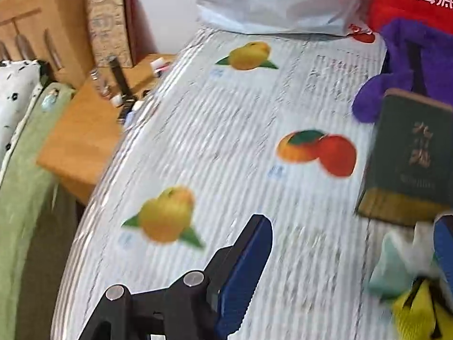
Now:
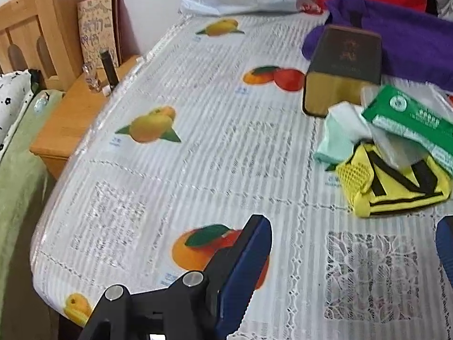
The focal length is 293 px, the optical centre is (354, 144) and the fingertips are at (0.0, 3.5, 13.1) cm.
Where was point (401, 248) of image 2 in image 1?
out of view
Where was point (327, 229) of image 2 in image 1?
out of view
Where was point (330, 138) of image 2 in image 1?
[388, 267]
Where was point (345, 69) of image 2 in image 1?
[417, 184]
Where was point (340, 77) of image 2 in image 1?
[412, 197]
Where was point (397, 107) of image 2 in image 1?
out of view
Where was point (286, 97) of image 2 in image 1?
[333, 187]
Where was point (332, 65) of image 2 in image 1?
[401, 176]
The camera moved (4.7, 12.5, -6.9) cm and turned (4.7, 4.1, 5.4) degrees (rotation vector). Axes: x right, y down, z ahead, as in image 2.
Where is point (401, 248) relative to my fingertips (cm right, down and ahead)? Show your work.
Same point in image 1: out of view, so can't triangulate
Depth ~ 24.0 cm
Right of the camera ~ 4.1 cm
Down from the camera ~ 9.0 cm
From the fingertips = (right, down, depth) - fingertips = (4.1, 9.0, 24.0) - (0.0, 3.5, 13.1) = (4.1, 5.5, 10.9) cm
Between the fingers? no
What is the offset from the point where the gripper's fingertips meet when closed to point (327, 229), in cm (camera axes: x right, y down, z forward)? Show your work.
Same point in image 1: out of view, so can't triangulate
Depth ~ 24.1 cm
Right of the camera ~ -2.3 cm
Down from the camera ~ 7.2 cm
From the fingertips = (right, down, depth) - fingertips = (-2.3, 7.2, 24.1) - (0.0, 3.5, 13.1) = (-2.3, 3.7, 11.0) cm
Between the fingers? no
